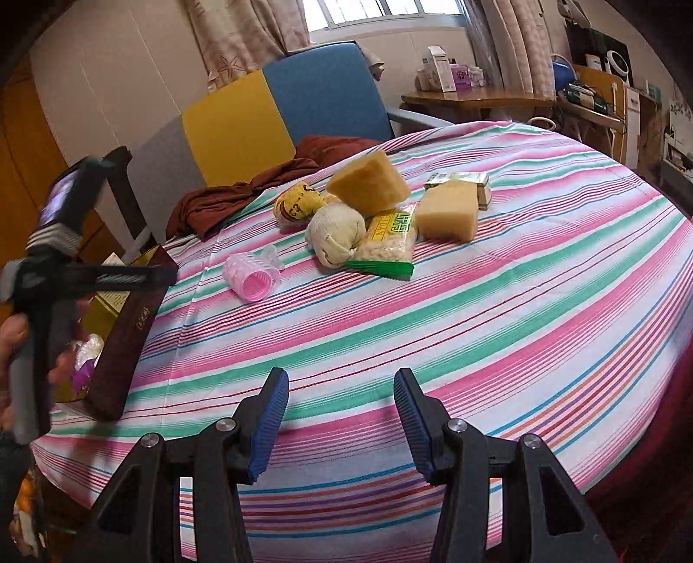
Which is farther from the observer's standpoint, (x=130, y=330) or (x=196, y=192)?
(x=196, y=192)

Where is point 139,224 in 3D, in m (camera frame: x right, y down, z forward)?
(-1.003, -0.390, 1.002)

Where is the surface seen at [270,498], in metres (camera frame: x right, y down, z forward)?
(-0.042, 0.118, 0.124)

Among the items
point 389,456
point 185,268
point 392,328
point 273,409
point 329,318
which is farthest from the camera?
point 185,268

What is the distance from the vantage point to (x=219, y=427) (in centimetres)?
7.5

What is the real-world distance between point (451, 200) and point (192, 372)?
0.940 ft

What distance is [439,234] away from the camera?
0.225 meters

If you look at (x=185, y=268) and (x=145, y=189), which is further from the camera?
(x=145, y=189)

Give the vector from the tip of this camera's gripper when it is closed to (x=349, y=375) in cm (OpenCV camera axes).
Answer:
(0.5, 1.1, 4.1)

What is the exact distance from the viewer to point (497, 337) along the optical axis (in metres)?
0.150

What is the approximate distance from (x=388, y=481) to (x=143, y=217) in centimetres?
141.5

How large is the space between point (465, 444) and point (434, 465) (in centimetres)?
1.1

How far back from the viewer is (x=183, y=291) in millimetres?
326

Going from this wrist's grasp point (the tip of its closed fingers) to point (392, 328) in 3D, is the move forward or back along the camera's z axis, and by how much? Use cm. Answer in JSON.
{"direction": "forward", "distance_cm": 5.6}

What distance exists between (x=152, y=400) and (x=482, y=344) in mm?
294

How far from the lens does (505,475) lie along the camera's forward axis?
6.2 centimetres

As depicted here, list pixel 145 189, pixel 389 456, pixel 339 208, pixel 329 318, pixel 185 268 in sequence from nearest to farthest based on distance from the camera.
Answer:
pixel 389 456 → pixel 329 318 → pixel 339 208 → pixel 185 268 → pixel 145 189

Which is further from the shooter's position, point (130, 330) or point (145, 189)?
point (145, 189)

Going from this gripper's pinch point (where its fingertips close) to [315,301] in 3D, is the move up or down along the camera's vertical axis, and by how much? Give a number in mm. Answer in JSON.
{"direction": "up", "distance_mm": 37}

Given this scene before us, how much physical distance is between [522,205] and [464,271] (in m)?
0.134

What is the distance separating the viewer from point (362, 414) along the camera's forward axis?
148 millimetres

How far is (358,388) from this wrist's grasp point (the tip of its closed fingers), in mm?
38

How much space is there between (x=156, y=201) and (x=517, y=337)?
1.279 m

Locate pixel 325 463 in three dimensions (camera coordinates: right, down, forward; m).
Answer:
(-0.009, 0.093, 0.132)

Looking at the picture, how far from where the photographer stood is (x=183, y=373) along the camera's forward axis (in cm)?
21.8

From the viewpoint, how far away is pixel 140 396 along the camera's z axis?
21.5cm

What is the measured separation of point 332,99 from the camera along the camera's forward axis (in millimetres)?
765
